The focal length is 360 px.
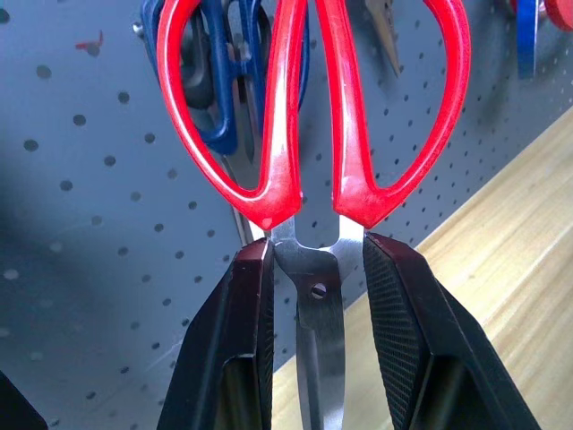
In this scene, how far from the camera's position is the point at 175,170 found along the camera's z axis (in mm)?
203

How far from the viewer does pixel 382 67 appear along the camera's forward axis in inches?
10.17

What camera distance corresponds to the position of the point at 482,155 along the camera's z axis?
38.2 cm

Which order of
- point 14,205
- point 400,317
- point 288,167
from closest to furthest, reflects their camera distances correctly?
point 400,317 → point 288,167 → point 14,205

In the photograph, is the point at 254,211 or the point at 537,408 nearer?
the point at 254,211

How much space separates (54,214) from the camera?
17.9 centimetres

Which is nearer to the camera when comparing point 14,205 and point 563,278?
point 14,205

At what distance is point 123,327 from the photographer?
225 mm

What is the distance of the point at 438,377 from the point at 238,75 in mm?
157

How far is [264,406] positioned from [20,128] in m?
0.164

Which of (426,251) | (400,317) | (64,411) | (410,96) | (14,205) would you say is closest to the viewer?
(400,317)

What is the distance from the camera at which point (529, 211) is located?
0.367 m

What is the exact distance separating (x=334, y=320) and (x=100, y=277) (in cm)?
15.9

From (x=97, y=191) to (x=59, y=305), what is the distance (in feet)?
0.236

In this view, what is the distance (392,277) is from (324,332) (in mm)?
35

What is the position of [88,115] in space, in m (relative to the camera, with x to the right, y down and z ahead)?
(-0.094, -0.049, 0.169)

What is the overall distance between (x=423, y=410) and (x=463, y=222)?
14.33 inches

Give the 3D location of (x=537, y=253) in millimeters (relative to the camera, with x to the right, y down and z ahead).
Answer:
(242, 35, 329)

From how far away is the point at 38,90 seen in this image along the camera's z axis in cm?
15.5

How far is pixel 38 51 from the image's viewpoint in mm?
151

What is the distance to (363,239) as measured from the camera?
100mm

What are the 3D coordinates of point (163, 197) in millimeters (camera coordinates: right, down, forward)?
(-69, -11, 205)

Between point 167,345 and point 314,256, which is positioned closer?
point 314,256
